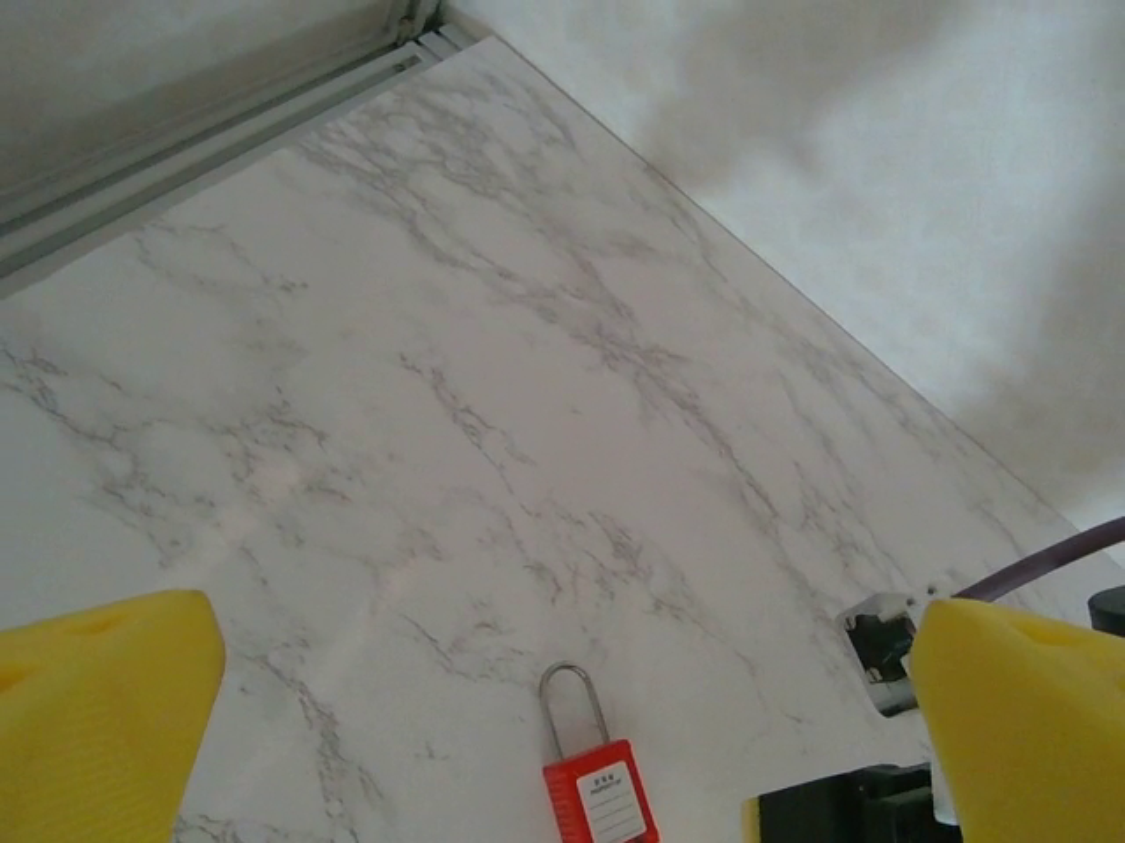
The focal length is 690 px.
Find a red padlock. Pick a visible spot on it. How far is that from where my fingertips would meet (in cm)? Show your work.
Where the fingertips would meet: pixel (567, 633), depth ~ 9.5 cm
Red padlock: pixel (600, 803), depth ~ 29.9 cm
Ahead = object depth - fingertip depth = 29.9 - 9.5 = 20.4 cm
Right of the fingertips ~ 1.7 cm
Down from the fingertips ~ 13.9 cm
Total distance = sqrt(ahead**2 + right**2 + down**2) = sqrt(20.4**2 + 1.7**2 + 13.9**2) = 24.7 cm
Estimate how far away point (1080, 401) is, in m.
0.566
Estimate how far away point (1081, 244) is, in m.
0.492
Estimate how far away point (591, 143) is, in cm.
57.7
